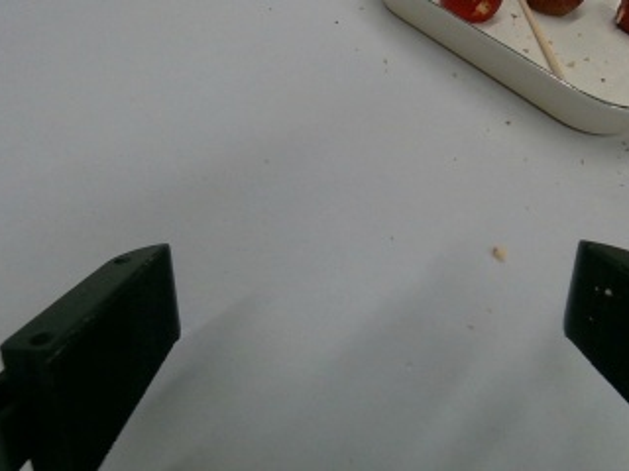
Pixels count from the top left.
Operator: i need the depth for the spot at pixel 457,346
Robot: 11.7 centimeters
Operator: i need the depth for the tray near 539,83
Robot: 16.3 centimeters
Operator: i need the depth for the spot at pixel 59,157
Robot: 14.5 centimeters
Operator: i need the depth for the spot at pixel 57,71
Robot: 16.9 centimeters
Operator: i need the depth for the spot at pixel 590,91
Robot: 17.9 centimeters
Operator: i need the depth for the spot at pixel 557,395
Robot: 11.1 centimeters
